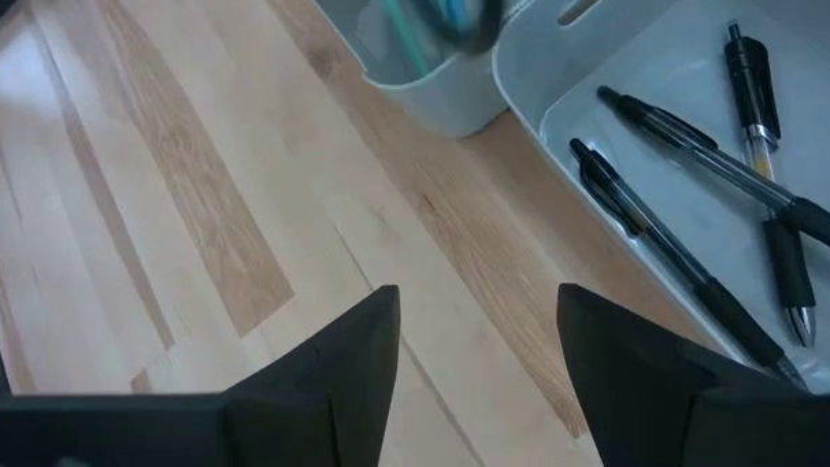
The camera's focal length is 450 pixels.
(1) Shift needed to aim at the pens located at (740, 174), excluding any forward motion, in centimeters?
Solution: 12.2 to the right and 0.8 up
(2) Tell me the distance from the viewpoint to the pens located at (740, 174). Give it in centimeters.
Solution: 19.2
